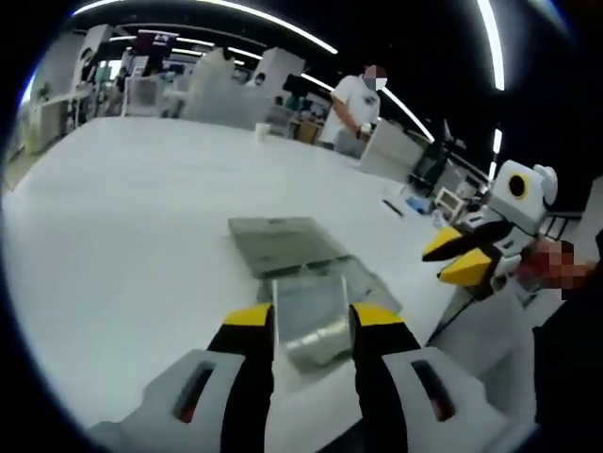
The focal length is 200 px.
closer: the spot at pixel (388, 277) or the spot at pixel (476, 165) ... the spot at pixel (388, 277)
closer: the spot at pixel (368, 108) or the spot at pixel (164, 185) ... the spot at pixel (164, 185)
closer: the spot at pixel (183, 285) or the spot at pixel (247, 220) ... the spot at pixel (183, 285)
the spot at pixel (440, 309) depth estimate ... 342 millimeters
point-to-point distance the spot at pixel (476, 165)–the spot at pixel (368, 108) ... 5123 millimeters
